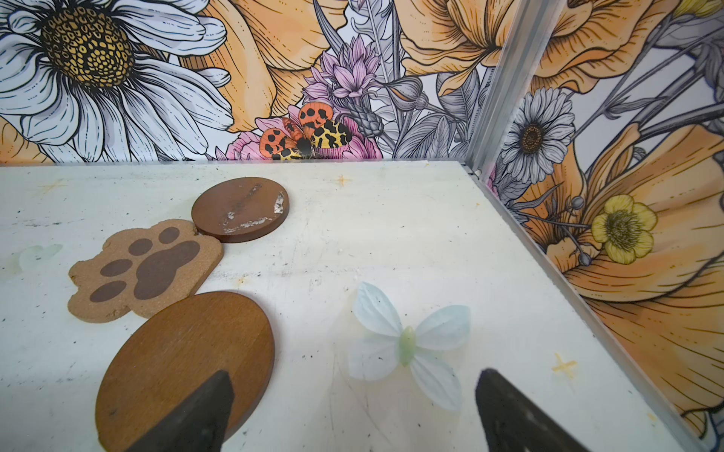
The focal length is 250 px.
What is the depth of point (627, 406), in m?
0.185
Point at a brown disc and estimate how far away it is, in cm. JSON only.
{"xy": [209, 333], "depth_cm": 19.7}
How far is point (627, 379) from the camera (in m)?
0.199
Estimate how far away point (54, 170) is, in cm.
35.8
